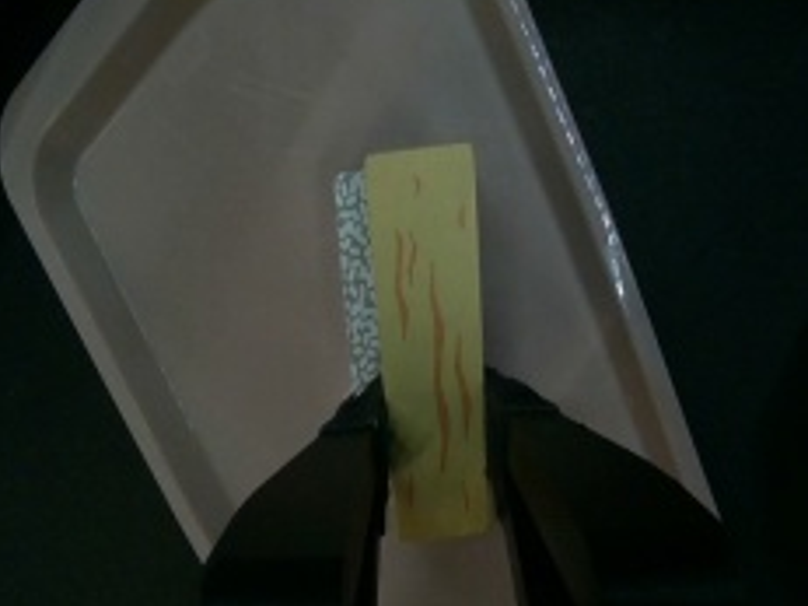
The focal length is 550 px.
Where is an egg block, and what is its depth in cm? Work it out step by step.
Pixel: (424, 317)
Edge pixels: (382, 346), (480, 340)
Span in pixels = sqrt((480 - 382)^2 + (346 - 340)^2) = 98 px
Physical span: about 2.2 cm
Depth = focal length * physical span / span in pixels = 550 * 2.2 / 98 = 12.3 cm
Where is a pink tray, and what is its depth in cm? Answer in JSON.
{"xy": [208, 141], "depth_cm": 16.0}
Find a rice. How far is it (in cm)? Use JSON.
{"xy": [355, 274], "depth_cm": 14.3}
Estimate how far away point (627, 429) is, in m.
0.164
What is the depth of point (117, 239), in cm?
16.6
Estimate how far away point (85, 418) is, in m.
0.179
